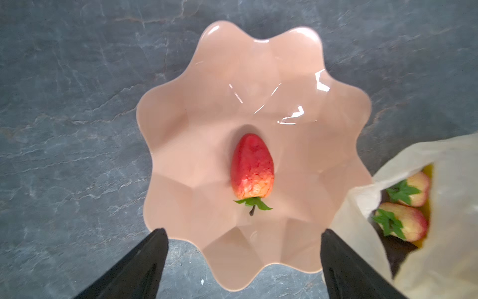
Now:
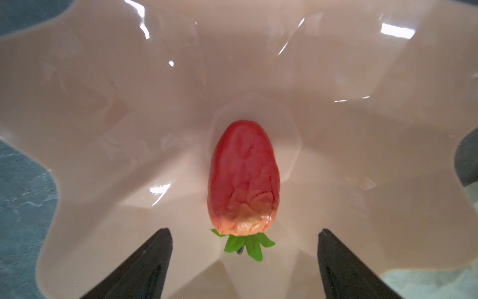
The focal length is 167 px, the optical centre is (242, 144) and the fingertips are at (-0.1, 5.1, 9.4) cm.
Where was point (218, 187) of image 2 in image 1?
[240, 168]
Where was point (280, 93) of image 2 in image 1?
[269, 119]
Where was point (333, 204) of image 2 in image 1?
[304, 183]
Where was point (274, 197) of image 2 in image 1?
[272, 173]
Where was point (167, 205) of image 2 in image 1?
[203, 187]
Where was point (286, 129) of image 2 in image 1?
[274, 139]
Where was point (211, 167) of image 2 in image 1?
[233, 159]
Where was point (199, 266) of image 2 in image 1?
[224, 229]
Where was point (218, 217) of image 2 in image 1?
[241, 186]
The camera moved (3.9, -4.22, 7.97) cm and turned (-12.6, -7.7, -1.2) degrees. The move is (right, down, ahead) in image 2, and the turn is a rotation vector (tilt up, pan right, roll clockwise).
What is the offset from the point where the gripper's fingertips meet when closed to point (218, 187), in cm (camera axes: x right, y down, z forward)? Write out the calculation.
Same point in image 1: (240, 168)
Lens distortion: small
Corrected for the turn = (240, 168) rotated by (12.6, 7.7, 1.2) degrees = (262, 131)
Shift in y = 131 - 187 = -56 px
Pixels from centre = 131 - 144 = -13 px
Depth = (focal length × move down - pixels from centre × move ahead) / shift = (167 × (-4.22) - (-13) × 7.97) / (-56) = (-704.74 - (-103.61)) / (-56) = -601.13 / (-56) = 10.7 cm
Right of the camera ≈ -1.5 cm
Down from the camera ≈ 2.6 cm
Offset = (right, down, depth) - fingertips = (-1.5, 2.6, 10.7) - (-0.1, 5.1, 9.4) = (-1.4, -2.5, 1.3) cm
Would closing now pinch that exact spot? no
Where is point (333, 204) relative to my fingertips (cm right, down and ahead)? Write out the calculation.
Same point in image 1: (304, 183)
Lens distortion: small
Corrected for the turn = (304, 183) rotated by (12.6, 7.7, 1.2) degrees = (328, 148)
Shift in y = 148 - 204 = -56 px
Pixels from centre = 148 - 144 = 4 px
Depth = (focal length × move down - pixels from centre × move ahead) / shift = (167 × (-4.22) - 4 × 7.97) / (-56) = (-704.74 - 31.88) / (-56) = -736.62 / (-56) = 13.2 cm
Right of the camera ≈ 7.2 cm
Down from the camera ≈ 4.4 cm
Offset = (right, down, depth) - fingertips = (7.2, 4.4, 13.2) - (-0.1, 5.1, 9.4) = (7.3, -0.7, 3.8) cm
Would closing now pinch that exact spot? no
